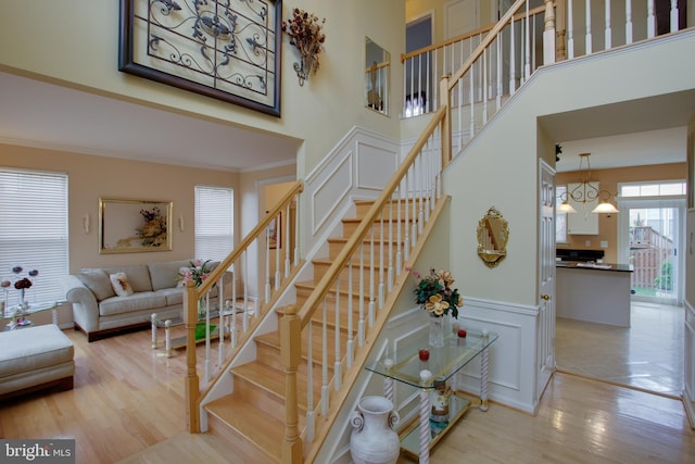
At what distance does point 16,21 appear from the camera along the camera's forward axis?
1.76m

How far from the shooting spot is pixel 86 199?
16.0ft

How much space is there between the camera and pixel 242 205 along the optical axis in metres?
6.71

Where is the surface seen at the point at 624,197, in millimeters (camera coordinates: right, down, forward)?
(5540, -694, 6793)

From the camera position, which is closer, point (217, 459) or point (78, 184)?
point (217, 459)

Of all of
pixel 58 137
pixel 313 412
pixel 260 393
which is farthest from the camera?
pixel 58 137

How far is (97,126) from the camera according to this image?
12.1ft

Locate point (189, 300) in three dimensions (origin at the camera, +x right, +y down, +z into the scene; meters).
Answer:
(-1.11, 0.48, 2.39)

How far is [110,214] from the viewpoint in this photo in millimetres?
5109

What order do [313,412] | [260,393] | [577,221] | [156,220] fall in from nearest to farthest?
1. [313,412]
2. [260,393]
3. [156,220]
4. [577,221]

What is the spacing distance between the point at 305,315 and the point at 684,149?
22.2ft

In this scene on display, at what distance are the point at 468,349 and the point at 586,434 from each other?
99cm

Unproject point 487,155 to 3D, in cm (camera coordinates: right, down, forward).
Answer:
(120, -65, 293)

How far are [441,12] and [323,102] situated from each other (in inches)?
145

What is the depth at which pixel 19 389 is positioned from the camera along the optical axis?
2.84 m

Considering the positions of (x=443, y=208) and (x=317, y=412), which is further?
(x=443, y=208)

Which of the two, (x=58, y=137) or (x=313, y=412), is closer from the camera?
(x=313, y=412)

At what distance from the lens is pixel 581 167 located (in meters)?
6.96

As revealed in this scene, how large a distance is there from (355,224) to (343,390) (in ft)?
5.92

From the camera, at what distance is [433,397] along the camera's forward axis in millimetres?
2533

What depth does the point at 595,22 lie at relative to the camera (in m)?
4.63

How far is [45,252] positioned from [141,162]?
1.81m

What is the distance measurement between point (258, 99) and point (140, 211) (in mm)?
3717
